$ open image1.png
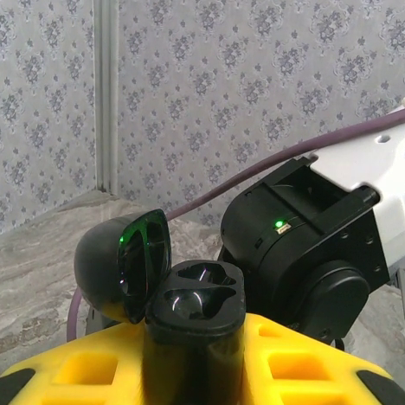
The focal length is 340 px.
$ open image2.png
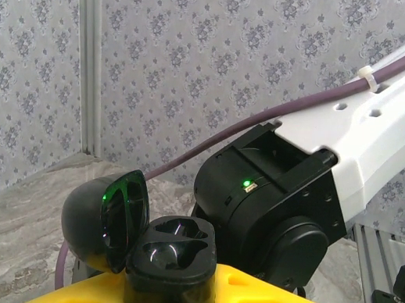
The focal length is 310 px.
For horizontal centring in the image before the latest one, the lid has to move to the right.
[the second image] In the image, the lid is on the left.
